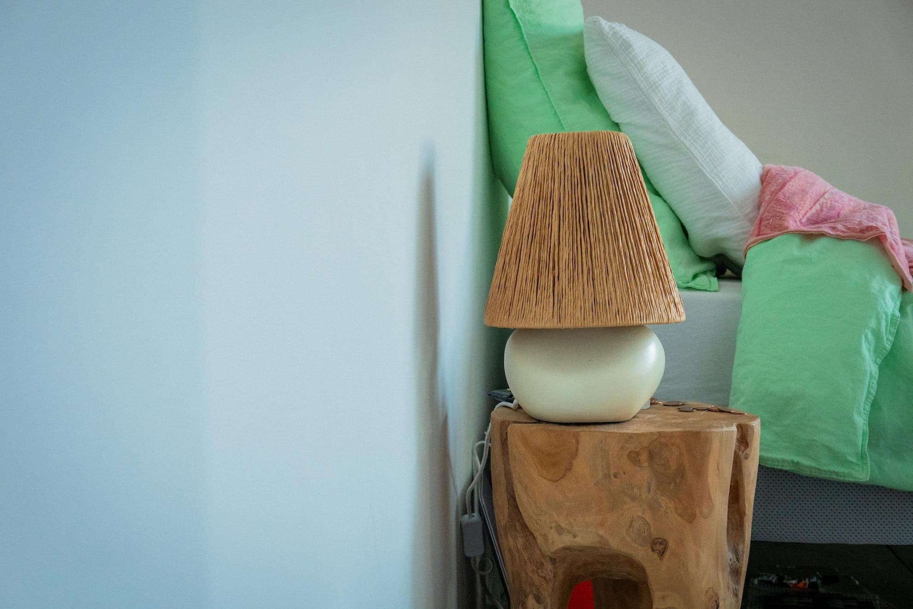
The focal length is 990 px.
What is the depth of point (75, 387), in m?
0.674
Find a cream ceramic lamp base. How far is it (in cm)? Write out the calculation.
Location: (584, 372)
Edges: (506, 374), (665, 368)
Apparent span = sqrt((665 - 506)**2 + (374 - 368)**2) = 159 px
Real span ~ 20.8 cm
Depth = focal length * real span / apparent span = 990 * 20.8 / 159 = 129.5 cm
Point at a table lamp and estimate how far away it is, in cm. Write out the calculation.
Location: (580, 282)
Edges: (580, 131), (583, 422)
Apparent span = sqrt((583 - 580)**2 + (422 - 131)**2) = 291 px
Real span ~ 37.8 cm
Depth = focal length * real span / apparent span = 990 * 37.8 / 291 = 128.6 cm
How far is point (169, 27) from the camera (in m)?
0.726
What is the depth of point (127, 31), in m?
0.700
